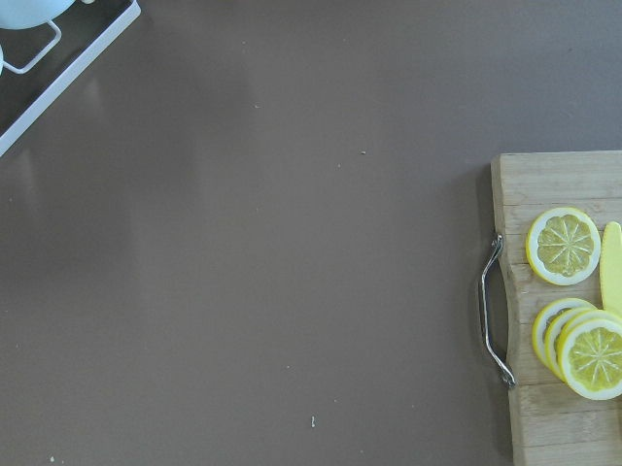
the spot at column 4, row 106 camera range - 13.1 inches.
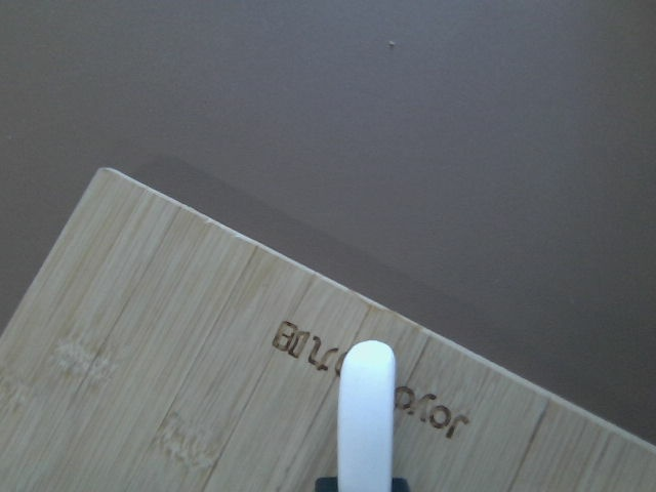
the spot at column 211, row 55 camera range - 7.6 inches.
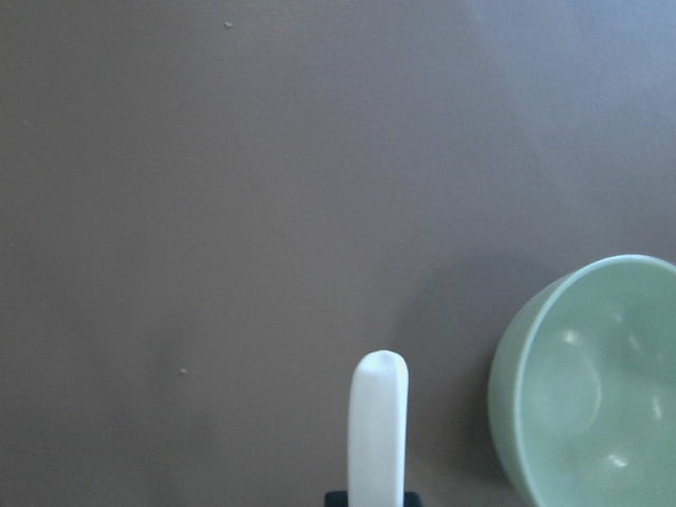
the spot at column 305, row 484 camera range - 9.3 inches.
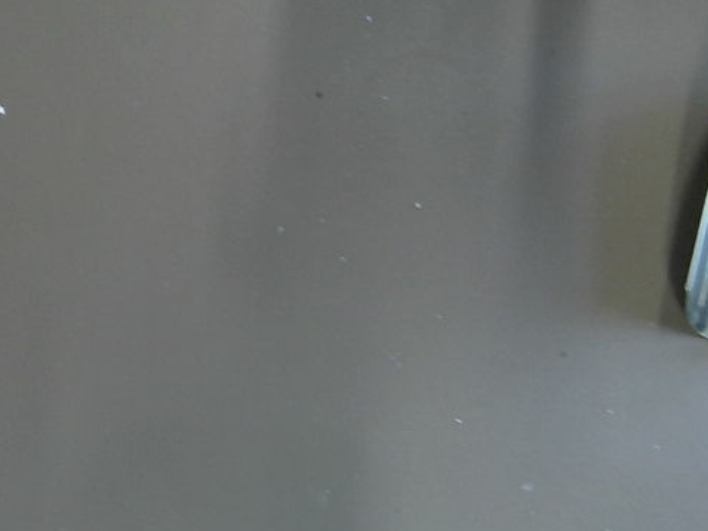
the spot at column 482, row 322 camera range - 12.2 inches.
